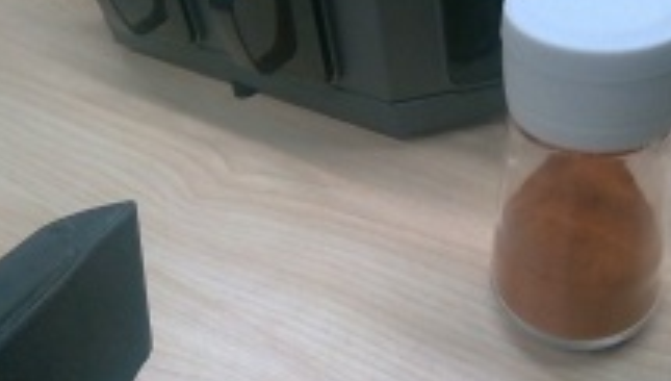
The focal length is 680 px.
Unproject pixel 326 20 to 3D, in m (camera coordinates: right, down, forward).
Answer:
(-0.004, -0.095, 0.379)

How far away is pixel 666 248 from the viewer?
0.318m

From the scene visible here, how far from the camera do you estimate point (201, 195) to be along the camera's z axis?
1.356 feet

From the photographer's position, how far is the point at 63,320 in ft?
0.261

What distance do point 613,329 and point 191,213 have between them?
24.0 cm

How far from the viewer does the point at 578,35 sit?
0.197 meters

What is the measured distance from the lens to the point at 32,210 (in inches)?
17.03

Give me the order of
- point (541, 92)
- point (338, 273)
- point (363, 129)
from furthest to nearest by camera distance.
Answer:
point (363, 129) > point (338, 273) > point (541, 92)

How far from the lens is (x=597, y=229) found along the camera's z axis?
0.233 m

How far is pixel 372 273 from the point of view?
340 millimetres

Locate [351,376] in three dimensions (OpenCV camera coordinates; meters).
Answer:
(0.007, 0.080, 0.295)

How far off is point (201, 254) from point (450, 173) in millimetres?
146

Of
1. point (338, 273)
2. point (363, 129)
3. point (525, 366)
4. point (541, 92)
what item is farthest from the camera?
point (363, 129)

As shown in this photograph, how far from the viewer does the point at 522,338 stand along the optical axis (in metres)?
0.294

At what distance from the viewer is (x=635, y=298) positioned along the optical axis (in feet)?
0.842

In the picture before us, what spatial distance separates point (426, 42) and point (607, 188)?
0.533ft

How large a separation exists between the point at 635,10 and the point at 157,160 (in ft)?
1.072

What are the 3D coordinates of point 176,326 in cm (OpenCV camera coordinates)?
(-7.6, 6.6, 33.6)

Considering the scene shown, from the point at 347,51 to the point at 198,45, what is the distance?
0.493ft

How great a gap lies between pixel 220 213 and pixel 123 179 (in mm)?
83

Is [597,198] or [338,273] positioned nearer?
[597,198]

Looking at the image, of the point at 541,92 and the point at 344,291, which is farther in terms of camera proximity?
the point at 344,291

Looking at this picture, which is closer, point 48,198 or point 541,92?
point 541,92
